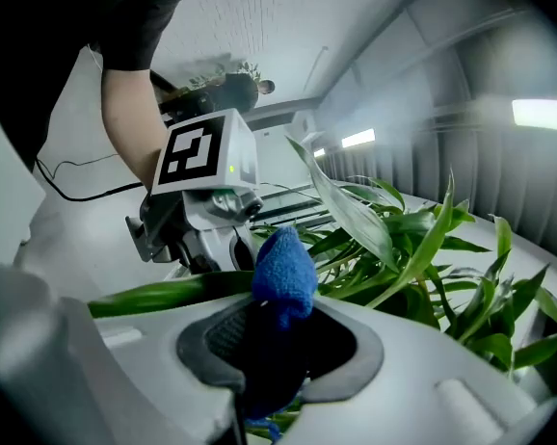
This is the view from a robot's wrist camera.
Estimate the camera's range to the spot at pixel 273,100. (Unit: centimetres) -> 333.3 centimetres
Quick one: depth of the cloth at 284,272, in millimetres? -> 83 millimetres
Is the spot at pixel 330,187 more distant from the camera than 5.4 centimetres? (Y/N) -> Y
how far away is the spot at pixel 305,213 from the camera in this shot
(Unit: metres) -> 2.371 metres
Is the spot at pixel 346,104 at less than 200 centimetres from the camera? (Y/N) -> N
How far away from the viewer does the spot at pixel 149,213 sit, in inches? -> 3.6 inches
